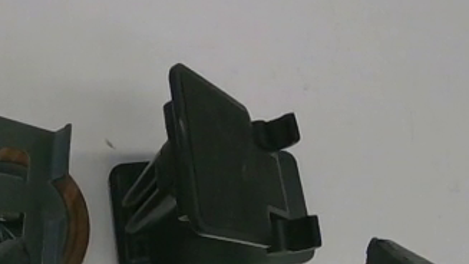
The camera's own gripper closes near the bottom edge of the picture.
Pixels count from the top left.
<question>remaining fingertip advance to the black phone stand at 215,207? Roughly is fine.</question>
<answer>2 in.</answer>
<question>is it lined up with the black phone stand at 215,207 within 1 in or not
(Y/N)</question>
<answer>N.</answer>
